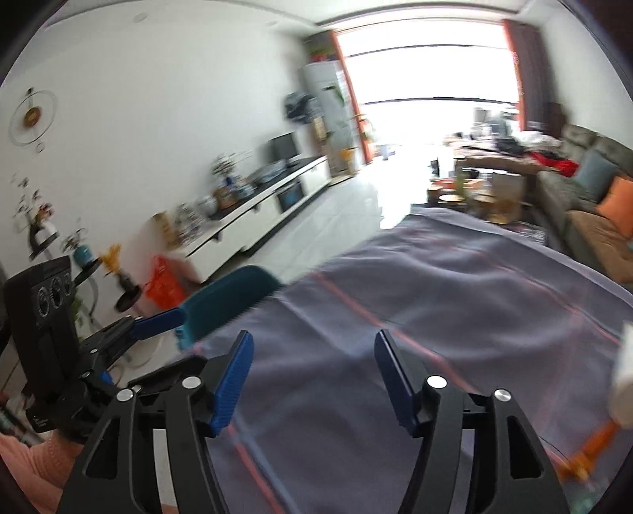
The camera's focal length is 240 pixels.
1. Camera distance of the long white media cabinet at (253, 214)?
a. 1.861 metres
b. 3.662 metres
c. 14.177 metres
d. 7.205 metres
a
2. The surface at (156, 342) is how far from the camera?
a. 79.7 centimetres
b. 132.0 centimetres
b
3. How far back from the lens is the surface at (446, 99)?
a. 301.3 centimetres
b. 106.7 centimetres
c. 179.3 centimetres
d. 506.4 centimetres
a
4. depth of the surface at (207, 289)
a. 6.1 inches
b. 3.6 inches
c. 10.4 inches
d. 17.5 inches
d
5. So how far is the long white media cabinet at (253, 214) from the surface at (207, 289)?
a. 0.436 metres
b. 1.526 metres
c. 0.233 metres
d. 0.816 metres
b
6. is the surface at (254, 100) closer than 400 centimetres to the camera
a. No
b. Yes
b
